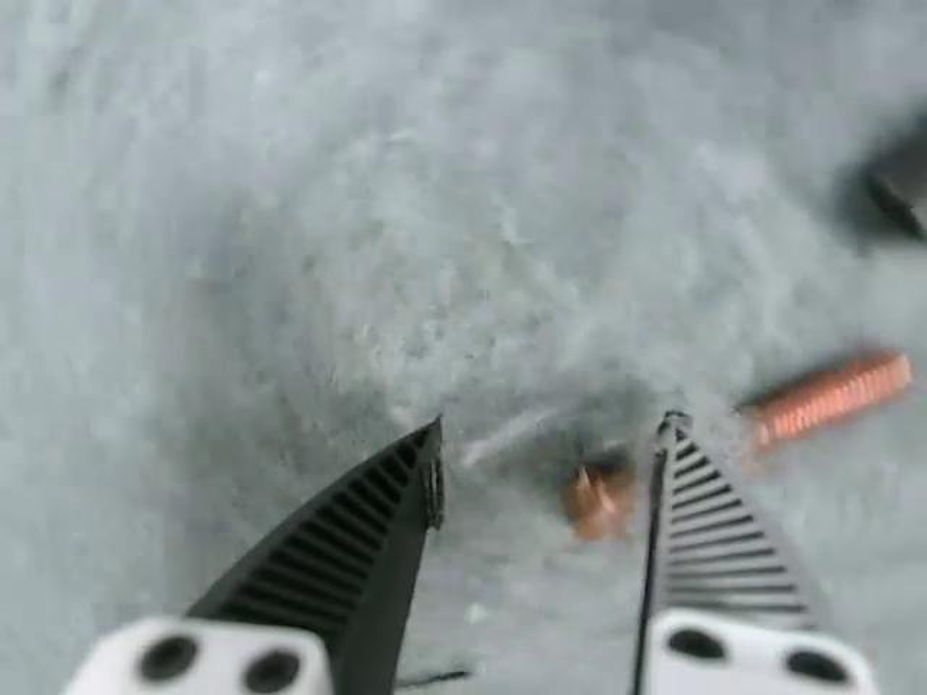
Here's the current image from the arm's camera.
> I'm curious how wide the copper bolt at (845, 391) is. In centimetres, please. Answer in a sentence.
To fit around the copper bolt at (845, 391), the fingers should spread 1.1 centimetres.
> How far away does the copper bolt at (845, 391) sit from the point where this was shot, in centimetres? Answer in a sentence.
The copper bolt at (845, 391) is at a depth of 14.0 centimetres.
